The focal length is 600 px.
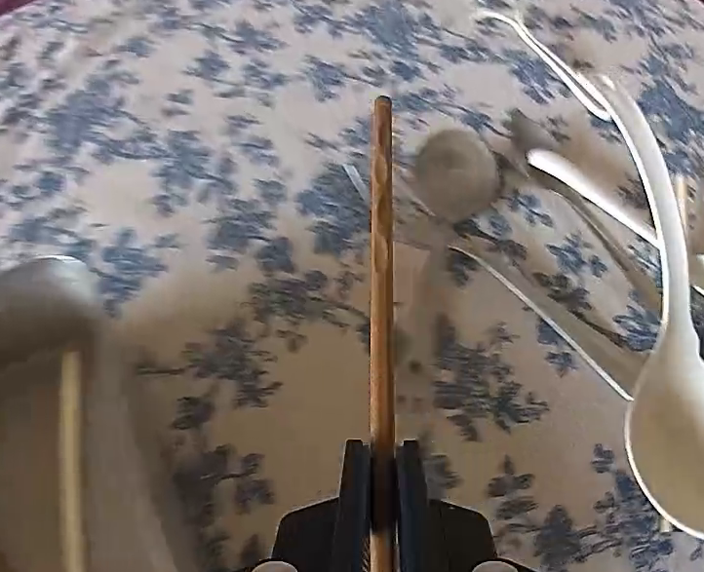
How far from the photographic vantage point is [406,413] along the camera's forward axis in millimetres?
224

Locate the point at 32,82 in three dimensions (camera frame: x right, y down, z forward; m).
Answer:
(-0.252, -0.162, 0.406)

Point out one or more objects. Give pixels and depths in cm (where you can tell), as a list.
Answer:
- brown wooden chopstick (382, 282)
- metal spoon (453, 174): 28.8 cm
- pale chopstick (71, 466): 21.3 cm

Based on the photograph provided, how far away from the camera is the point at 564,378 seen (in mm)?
230

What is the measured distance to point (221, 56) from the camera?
1.317ft

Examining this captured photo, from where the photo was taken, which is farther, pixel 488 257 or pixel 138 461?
pixel 488 257

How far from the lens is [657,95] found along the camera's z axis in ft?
1.171

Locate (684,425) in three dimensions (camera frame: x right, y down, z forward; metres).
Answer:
(0.100, 0.042, 0.158)

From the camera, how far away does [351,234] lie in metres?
0.285

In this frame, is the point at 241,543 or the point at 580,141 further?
the point at 580,141

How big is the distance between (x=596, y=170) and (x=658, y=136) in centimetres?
6.1

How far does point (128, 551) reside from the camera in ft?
0.633

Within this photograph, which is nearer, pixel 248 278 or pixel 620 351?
pixel 620 351

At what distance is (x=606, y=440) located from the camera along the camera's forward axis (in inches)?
8.32

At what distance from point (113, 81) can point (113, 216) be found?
152 millimetres

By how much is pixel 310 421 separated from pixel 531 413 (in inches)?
3.37

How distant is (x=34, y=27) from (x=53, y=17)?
0.85 inches

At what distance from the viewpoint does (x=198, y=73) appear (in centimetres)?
38.8
